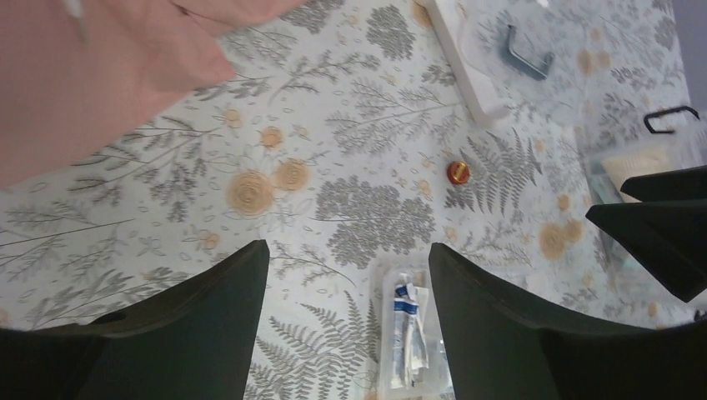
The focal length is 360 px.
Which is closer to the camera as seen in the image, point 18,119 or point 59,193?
point 18,119

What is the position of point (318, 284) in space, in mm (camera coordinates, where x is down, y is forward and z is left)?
(74, 330, 34)

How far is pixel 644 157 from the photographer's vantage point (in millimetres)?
436

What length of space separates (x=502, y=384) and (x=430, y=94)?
0.361 meters

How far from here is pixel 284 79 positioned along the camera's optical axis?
1.106 ft

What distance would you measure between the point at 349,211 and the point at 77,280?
0.734 ft

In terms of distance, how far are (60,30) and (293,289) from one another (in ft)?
0.776

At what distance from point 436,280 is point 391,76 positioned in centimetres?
29.4

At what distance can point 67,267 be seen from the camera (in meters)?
0.262

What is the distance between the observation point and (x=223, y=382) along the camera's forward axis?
9.8 cm

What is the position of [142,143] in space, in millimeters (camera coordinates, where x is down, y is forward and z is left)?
(-49, 288, 172)

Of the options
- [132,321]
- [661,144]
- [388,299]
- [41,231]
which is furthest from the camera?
[661,144]

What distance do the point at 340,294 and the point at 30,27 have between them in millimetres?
276

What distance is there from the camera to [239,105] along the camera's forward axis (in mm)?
320

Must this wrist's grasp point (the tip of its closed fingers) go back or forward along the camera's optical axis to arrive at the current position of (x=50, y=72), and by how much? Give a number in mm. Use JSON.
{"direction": "forward", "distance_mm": 32}

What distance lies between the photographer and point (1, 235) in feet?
0.821

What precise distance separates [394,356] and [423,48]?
1.074 ft

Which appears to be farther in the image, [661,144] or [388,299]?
[661,144]

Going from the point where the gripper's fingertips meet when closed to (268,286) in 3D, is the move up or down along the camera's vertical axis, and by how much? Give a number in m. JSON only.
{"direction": "down", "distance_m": 0.053}

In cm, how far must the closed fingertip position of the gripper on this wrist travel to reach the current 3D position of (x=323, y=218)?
19.1

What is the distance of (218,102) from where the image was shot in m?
0.313

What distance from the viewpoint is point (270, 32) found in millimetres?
336

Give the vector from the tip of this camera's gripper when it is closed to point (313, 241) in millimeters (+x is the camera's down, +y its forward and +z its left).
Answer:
(16, 184, 37)

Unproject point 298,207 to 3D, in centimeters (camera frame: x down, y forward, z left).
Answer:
(0.4, 33.0, 5.3)

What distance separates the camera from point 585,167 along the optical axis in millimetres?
483

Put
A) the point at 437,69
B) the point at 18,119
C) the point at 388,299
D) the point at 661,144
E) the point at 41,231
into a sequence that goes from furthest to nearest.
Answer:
1. the point at 661,144
2. the point at 437,69
3. the point at 388,299
4. the point at 41,231
5. the point at 18,119
